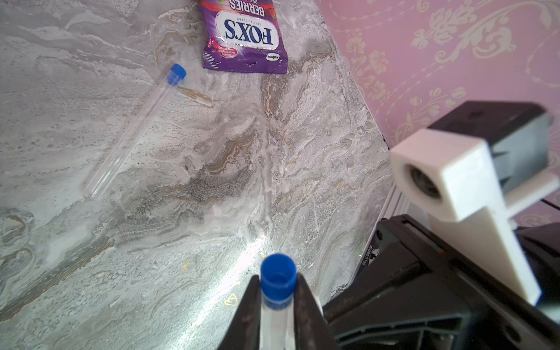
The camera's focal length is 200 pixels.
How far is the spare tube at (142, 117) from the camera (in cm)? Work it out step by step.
True size ≈ 16.0 cm
Edge pixels: (86, 197), (179, 65)
Size in the image = √((179 - 86)² + (197 - 65)²) = 161 px
Distance from the camera = focal length × true size / size in the image = 200 × 16.0 / 161 = 19.9 cm
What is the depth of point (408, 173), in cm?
9.5
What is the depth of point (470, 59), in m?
0.37
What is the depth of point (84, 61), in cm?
19.3
